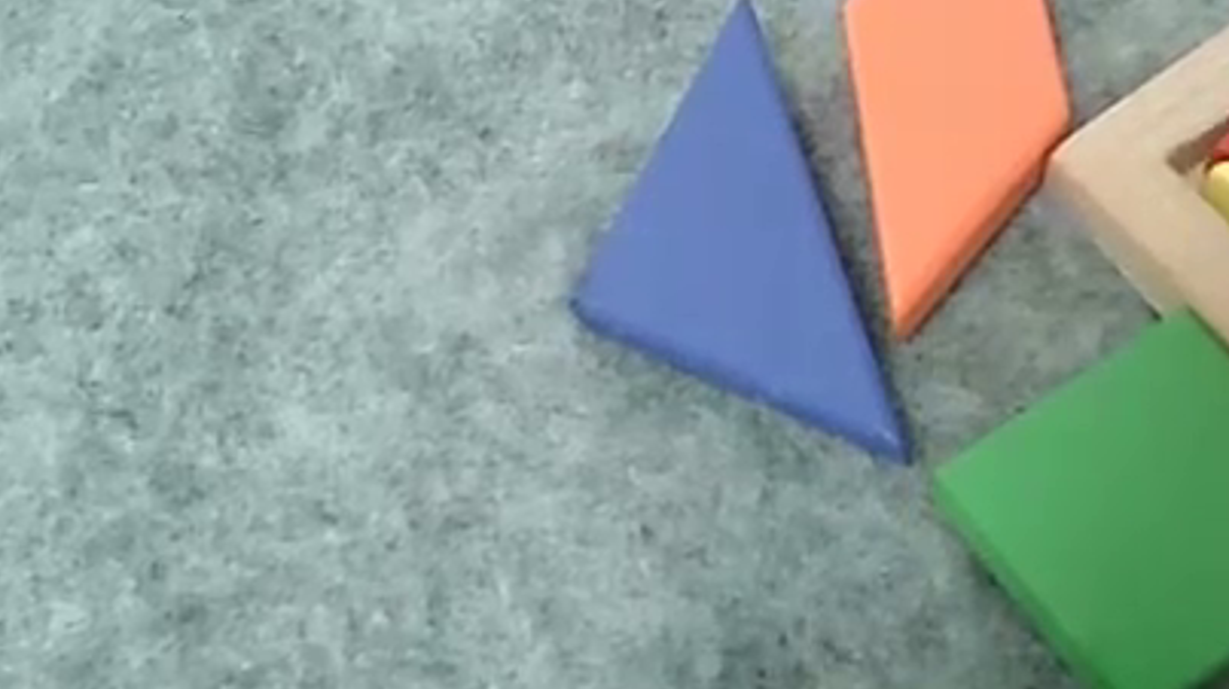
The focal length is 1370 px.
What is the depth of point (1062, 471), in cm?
15.4
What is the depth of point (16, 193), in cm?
20.8
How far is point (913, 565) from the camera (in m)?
0.165
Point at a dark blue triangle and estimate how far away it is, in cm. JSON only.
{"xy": [730, 251], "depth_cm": 17.2}
